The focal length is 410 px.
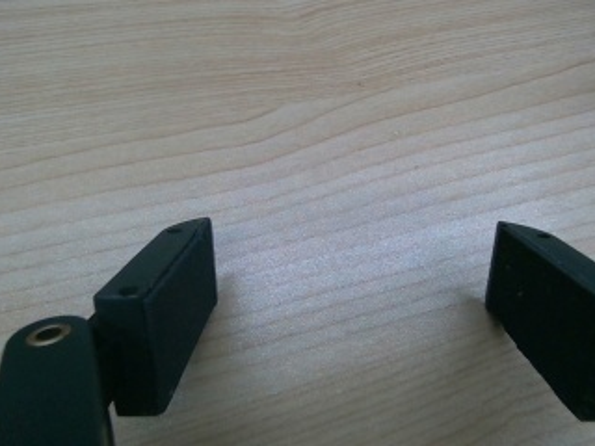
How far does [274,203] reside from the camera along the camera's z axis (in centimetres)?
12.6

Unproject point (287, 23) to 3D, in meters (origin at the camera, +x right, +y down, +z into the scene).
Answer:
(-0.004, -0.081, 0.164)

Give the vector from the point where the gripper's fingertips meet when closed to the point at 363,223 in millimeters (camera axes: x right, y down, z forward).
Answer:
(6, -7, 9)

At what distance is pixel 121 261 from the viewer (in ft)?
0.387

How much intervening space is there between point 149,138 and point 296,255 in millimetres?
66

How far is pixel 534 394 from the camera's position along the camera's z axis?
98 millimetres

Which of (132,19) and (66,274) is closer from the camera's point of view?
(66,274)

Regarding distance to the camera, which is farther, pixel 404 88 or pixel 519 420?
pixel 404 88

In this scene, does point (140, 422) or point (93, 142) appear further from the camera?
point (93, 142)

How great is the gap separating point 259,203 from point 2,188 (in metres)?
0.081

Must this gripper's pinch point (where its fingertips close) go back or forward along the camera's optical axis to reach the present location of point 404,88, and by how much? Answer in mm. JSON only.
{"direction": "forward", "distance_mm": 34}

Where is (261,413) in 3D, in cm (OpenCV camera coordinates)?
(-0.9, 4.6, 9.8)

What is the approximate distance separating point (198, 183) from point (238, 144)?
0.020 metres

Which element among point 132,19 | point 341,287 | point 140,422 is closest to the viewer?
point 140,422

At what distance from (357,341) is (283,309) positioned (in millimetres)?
22

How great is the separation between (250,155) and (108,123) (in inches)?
2.02

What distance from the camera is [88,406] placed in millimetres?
49

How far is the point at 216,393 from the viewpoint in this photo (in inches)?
3.97

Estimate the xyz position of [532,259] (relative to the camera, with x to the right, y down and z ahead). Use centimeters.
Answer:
(4.5, 0.7, 7.5)

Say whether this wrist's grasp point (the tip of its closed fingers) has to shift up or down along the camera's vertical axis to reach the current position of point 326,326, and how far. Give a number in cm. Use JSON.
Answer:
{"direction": "down", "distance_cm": 2.0}

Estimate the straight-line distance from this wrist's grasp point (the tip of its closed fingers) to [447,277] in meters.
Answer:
0.030

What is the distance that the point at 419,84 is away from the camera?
0.148m

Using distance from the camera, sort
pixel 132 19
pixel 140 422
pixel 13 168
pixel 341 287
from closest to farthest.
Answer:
pixel 140 422
pixel 341 287
pixel 13 168
pixel 132 19

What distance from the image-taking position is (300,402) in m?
0.099

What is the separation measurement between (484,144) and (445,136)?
0.044 feet

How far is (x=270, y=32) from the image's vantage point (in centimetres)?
16.2

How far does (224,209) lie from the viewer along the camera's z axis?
0.125 m
